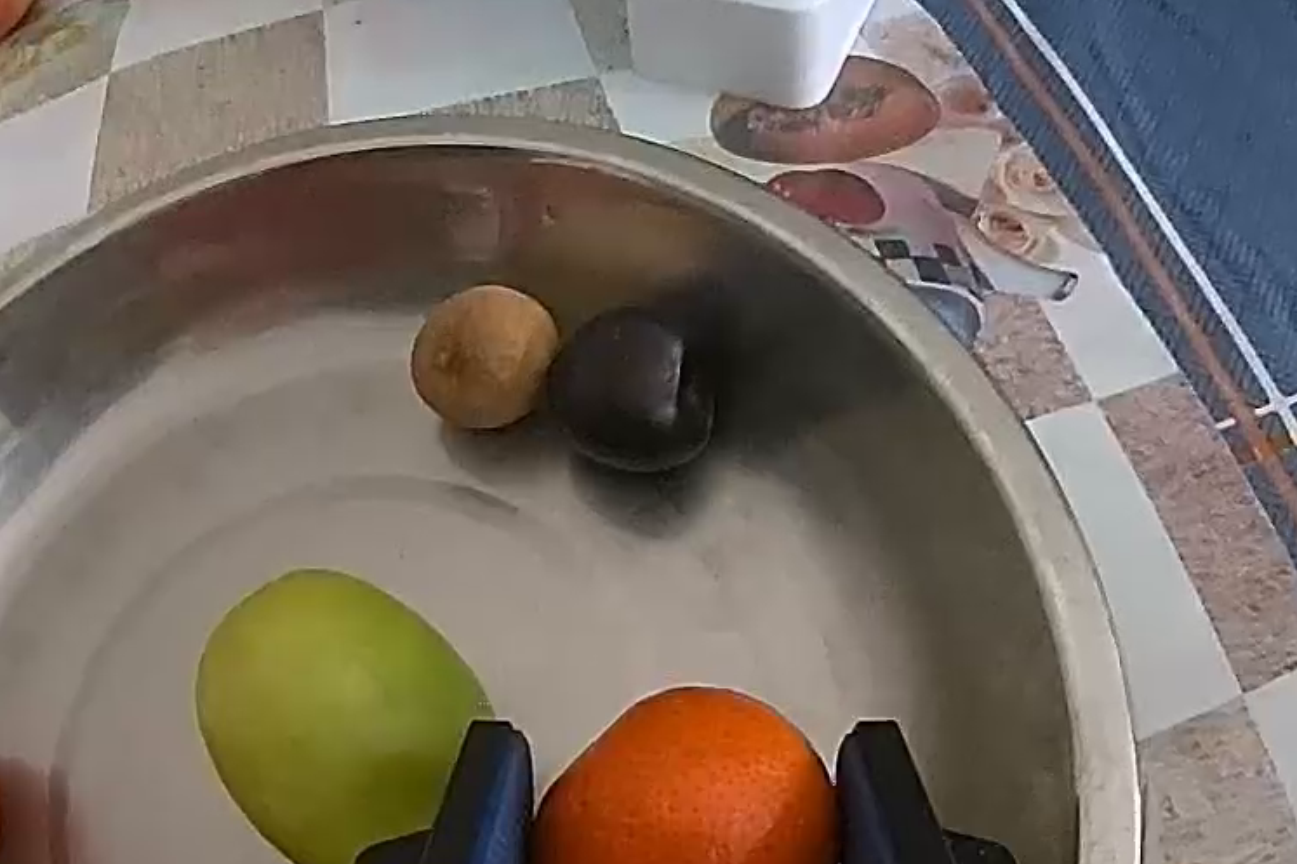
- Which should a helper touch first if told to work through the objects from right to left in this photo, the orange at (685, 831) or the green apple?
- The orange.
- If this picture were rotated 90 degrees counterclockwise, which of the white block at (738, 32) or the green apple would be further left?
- The white block.
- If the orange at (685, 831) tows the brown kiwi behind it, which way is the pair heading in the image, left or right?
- Right.
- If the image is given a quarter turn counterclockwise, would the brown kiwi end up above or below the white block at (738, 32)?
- Below.
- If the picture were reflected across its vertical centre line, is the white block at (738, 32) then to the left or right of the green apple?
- Left.
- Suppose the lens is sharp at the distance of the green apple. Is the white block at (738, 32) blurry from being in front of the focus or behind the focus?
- Behind the focus.
